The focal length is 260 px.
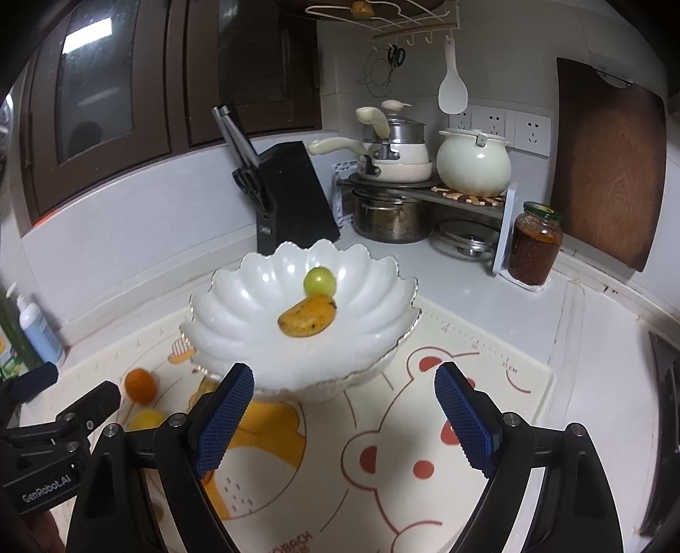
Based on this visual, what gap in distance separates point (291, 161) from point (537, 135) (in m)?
0.516

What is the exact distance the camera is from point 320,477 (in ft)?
0.615

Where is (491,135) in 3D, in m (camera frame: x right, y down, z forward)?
(0.265, -0.280, 0.353)

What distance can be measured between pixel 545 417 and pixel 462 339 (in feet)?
0.510

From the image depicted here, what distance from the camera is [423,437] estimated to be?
0.702 feet

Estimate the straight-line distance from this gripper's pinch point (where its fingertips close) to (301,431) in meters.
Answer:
0.146

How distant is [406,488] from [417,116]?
751 mm

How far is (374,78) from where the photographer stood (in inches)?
19.63

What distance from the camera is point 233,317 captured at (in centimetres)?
34.7

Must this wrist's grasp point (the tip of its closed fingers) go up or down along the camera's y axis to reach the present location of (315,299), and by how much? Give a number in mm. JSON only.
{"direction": "up", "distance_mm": 28}

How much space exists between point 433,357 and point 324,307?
148 millimetres

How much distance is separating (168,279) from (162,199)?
0.159 metres

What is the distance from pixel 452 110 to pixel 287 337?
522 mm

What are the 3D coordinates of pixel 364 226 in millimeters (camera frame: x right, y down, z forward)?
(46, -149, 584)

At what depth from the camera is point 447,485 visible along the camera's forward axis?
169mm

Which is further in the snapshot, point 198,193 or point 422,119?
point 422,119

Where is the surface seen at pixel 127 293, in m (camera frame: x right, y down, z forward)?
(-0.422, 0.002, 0.384)

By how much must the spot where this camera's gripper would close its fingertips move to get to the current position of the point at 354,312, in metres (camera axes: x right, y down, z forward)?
(0.014, -0.008, 0.235)

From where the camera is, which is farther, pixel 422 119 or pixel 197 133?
pixel 422 119

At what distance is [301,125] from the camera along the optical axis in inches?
22.73

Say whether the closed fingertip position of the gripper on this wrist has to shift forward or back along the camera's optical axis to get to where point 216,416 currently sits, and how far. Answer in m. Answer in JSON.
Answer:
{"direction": "back", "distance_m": 0.054}

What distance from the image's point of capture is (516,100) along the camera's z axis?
35.8cm

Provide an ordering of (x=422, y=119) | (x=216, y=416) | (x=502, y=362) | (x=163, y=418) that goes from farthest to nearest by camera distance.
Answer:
1. (x=422, y=119)
2. (x=502, y=362)
3. (x=163, y=418)
4. (x=216, y=416)

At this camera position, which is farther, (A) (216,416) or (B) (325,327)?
(B) (325,327)

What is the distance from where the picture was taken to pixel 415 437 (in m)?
0.215

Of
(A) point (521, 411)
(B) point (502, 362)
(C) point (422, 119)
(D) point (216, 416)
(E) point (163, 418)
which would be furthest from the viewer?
(C) point (422, 119)

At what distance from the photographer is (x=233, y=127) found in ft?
1.062
